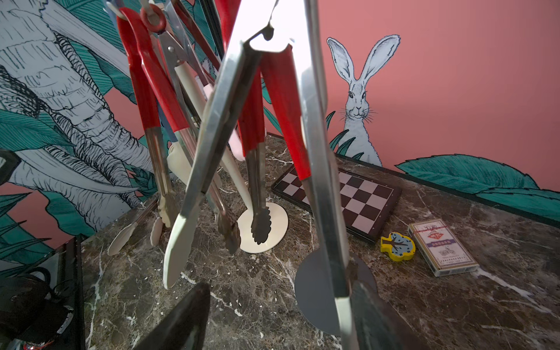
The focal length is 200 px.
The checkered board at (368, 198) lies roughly 15.5 inches from the fingertips.
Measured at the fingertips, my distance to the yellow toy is 14.0 inches.
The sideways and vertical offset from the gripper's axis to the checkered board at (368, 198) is 7.8 inches to the right and 5.6 inches down.
